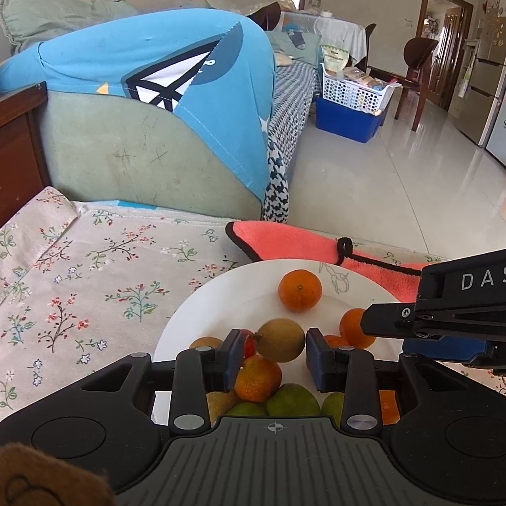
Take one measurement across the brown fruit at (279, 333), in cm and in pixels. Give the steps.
True size ~ 2.4 cm
Edge pixels: (279, 318), (279, 362)
Size in pixels = 362 - 318 = 44 px
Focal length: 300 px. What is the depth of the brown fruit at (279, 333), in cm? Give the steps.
Depth = focal length * true size / size in pixels = 300 * 2.4 / 44 = 16.4 cm
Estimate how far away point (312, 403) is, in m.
0.160
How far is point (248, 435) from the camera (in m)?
0.057
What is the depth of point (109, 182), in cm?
32.9
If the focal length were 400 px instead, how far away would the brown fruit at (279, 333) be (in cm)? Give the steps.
Depth = focal length * true size / size in pixels = 400 * 2.4 / 44 = 21.8 cm
